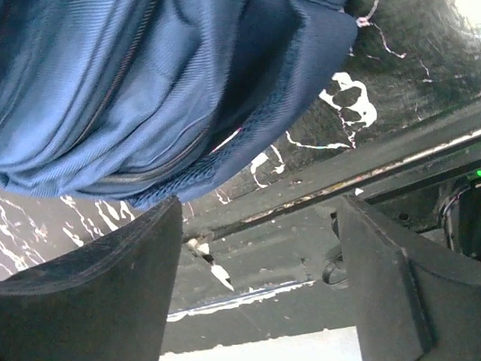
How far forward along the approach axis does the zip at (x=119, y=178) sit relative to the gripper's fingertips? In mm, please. About 34 millimeters.
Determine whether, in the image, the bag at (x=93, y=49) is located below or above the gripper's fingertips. The bag at (x=93, y=49) appears above the gripper's fingertips in the image.
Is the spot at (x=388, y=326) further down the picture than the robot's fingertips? Yes.
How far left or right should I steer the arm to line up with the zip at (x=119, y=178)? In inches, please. From here, 2.6 inches to the left.
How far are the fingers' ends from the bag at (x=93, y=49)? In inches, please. About 3.3 inches.
